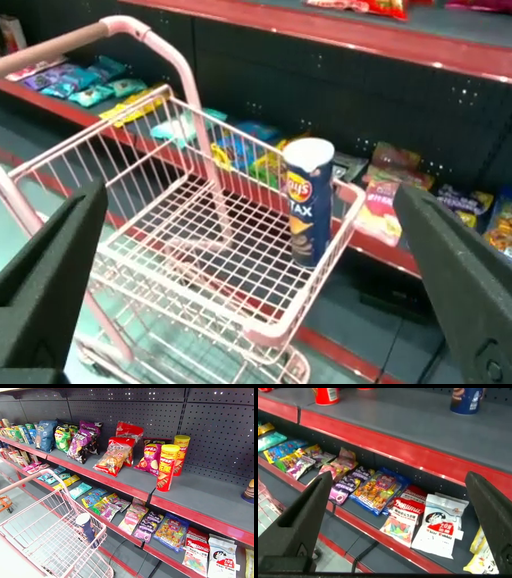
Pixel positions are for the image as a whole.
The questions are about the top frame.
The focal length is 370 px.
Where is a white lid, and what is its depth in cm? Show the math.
Location: (309, 153)
Edges: (283, 155), (333, 155)
Size in pixels = 333 - 283 = 50 px
True size ≈ 6.7 cm
Distance = focal length · true size / size in pixels = 370 · 6.7 / 50 = 49.6 cm
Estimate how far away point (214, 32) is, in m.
1.060
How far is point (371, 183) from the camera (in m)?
0.869
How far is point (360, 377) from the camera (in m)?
1.025
